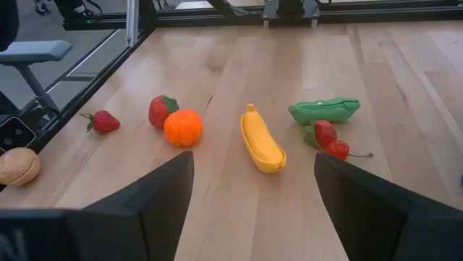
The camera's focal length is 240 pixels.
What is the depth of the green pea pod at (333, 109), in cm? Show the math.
True size ~ 9.0 cm
Edge pixels: (291, 114), (358, 107)
Size in the image = sqrt((358 - 291)**2 + (114 - 107)**2) = 67 px
Distance from the camera = focal length * true size / size in the image = 240 * 9.0 / 67 = 32.2 cm
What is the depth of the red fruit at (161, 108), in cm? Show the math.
True size ~ 4.6 cm
Edge pixels: (150, 122), (170, 98)
Size in the image = sqrt((170 - 150)**2 + (122 - 98)**2) = 31 px
Distance from the camera = focal length * true size / size in the image = 240 * 4.6 / 31 = 35.6 cm
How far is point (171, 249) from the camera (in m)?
0.081
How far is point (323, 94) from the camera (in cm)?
37.1
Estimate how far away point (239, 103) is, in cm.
37.9
